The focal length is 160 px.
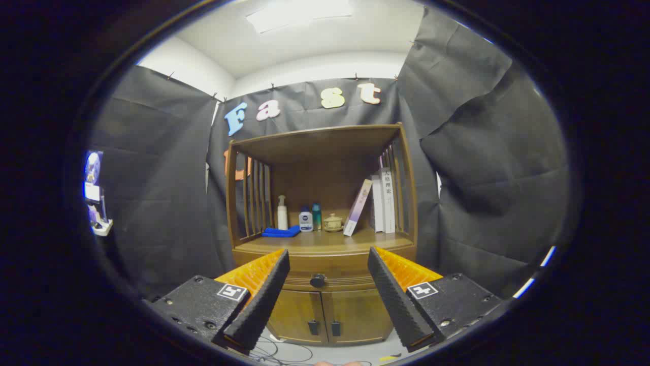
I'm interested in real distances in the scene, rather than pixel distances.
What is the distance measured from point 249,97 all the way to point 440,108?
1.731 metres

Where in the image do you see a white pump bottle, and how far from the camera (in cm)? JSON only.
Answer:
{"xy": [282, 213], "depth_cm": 70.2}

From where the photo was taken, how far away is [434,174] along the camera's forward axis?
0.933m

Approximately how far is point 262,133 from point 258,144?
0.856 metres

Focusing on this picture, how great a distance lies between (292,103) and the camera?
4.242 feet

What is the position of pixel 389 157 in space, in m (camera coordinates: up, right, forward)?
(0.116, 0.218, 0.559)

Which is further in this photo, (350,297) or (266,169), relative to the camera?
(266,169)

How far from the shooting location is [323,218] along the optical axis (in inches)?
28.78

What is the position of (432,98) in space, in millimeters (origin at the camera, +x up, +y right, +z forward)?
(635, 660, 742)

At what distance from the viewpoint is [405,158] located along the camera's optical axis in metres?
0.423

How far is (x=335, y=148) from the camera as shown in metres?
0.604

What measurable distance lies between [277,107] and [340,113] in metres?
0.594

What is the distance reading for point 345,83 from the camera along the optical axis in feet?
4.291

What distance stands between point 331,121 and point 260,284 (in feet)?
4.317

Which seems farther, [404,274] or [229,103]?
[229,103]

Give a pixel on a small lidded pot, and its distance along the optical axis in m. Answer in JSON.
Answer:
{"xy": [333, 222], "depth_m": 0.649}

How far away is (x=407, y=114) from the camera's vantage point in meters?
1.094

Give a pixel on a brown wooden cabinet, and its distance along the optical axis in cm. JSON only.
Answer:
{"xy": [325, 244], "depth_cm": 48.2}

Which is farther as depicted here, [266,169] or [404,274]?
[266,169]

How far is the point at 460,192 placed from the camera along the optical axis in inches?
27.31

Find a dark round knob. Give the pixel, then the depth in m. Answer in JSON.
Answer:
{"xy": [318, 280], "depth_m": 0.330}
